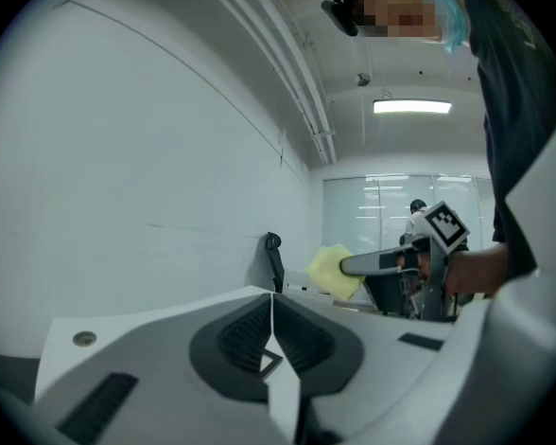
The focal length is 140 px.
[request] Estimate depth: point (318,129).
A. 1.9 meters
B. 3.6 meters
C. 6.7 meters
[reply] A.
[request] How far is point (295,210) from where the picture was taken?
A. 1.5 meters
B. 2.2 meters
[reply] B.
[request] What depth does the camera see point (368,219) at?
A. 1.2 meters
B. 0.6 meters
C. 2.4 meters
[reply] C.
[request] So how far away from us is point (358,148) in this picture?
A. 2.6 meters
B. 5.0 meters
[reply] A.
[request] What distance separates point (367,117) from the camera?
A. 2.4 meters
B. 1.2 meters
[reply] A.
[request] What depth does the camera see point (340,231) at?
A. 2.5 meters
B. 4.0 meters
[reply] A.
[request] distance point (358,148) and point (368,219)
A. 0.9 meters
B. 1.5 meters
C. 2.5 meters
D. 0.5 meters
[reply] B.
